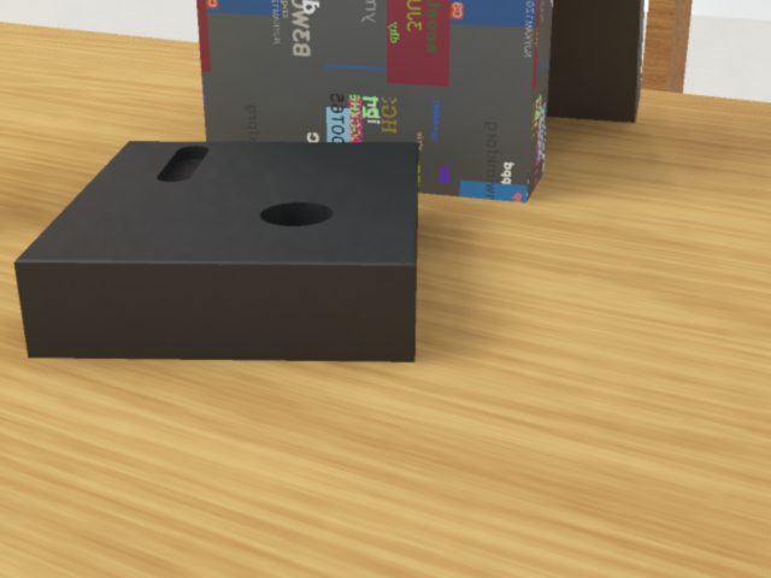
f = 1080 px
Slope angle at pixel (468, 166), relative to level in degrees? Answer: 90 degrees.
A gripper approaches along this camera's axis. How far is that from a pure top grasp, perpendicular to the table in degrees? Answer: 67 degrees.
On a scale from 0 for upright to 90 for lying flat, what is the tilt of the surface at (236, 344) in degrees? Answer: 0 degrees.
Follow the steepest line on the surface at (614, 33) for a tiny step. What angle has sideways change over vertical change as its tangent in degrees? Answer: 26 degrees.
